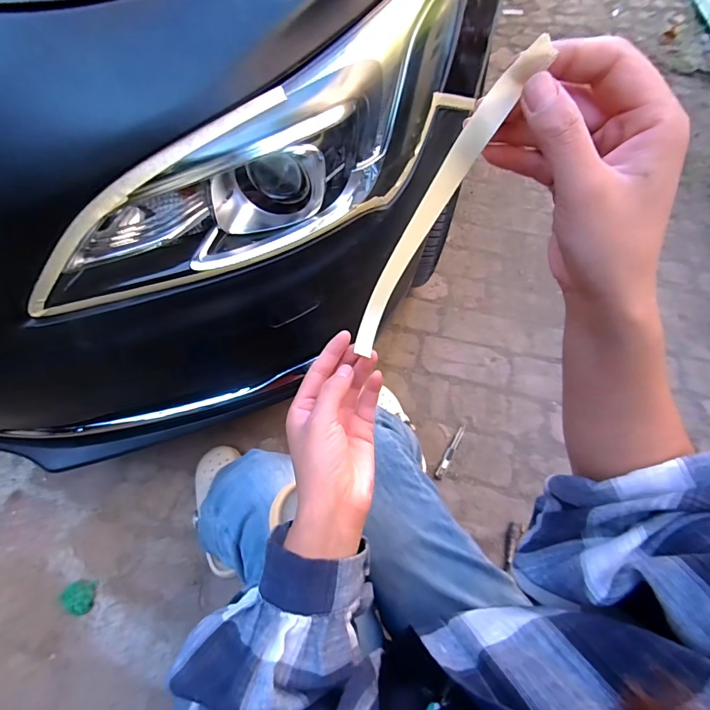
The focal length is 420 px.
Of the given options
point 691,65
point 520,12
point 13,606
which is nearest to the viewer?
point 13,606

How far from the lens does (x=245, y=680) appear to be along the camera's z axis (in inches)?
10.82

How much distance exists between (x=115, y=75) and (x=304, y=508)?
0.383 meters

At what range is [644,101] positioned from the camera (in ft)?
0.645

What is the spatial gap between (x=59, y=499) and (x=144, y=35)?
0.919 metres

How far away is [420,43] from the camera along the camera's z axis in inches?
18.45

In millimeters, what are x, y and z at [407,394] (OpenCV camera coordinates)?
(130, 99, 1035)

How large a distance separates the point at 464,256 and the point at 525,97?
3.641 feet

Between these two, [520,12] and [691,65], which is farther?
[520,12]

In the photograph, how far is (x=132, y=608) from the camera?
2.650 feet

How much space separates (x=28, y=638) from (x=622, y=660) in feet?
3.258

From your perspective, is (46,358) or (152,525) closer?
(46,358)

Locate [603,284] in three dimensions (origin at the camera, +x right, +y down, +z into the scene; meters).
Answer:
(0.133, -0.038, 0.222)

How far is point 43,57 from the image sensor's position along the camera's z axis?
0.330m

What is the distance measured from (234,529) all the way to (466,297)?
0.927 metres

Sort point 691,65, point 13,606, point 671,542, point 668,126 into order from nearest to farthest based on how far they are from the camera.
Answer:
point 668,126
point 671,542
point 13,606
point 691,65

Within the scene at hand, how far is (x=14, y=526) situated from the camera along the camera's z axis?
2.850 feet

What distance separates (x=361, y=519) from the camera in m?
0.318

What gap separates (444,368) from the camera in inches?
42.79

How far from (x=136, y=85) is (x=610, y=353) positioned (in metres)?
0.424

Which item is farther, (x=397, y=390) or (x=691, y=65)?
(x=691, y=65)

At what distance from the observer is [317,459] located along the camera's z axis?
305 mm

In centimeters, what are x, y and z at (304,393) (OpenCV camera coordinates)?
(-4.3, 3.3, 35.7)
